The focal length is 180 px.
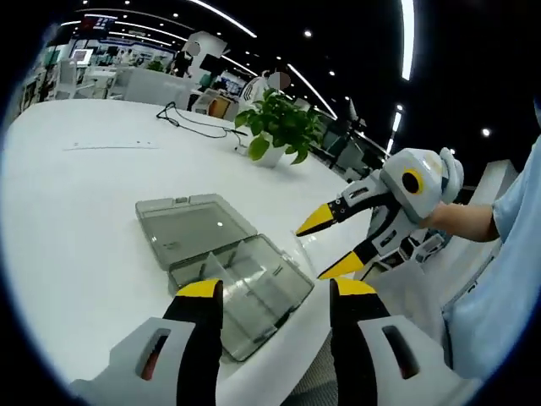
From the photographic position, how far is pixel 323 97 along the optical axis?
15.014ft

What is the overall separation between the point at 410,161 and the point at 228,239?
24.6 cm

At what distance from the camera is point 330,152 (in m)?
2.009

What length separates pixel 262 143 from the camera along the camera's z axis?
611mm

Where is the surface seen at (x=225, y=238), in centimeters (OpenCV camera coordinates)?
(-7.1, 5.3, 24.7)

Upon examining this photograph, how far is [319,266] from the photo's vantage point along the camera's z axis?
0.351 meters

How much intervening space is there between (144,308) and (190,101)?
10.413 ft

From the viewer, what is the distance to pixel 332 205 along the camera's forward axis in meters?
0.191

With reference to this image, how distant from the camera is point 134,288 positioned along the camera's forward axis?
13.4 cm

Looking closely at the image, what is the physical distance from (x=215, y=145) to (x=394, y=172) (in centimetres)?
60.8

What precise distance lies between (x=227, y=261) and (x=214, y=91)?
2.898 m

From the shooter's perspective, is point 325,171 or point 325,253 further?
point 325,171

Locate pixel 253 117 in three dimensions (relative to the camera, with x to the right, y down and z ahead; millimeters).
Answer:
(-79, -306, 596)

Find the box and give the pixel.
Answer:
(244, 291)

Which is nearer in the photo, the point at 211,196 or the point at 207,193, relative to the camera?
the point at 211,196

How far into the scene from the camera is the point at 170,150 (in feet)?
1.377

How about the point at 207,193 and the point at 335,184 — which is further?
the point at 335,184

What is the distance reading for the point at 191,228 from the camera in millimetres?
228
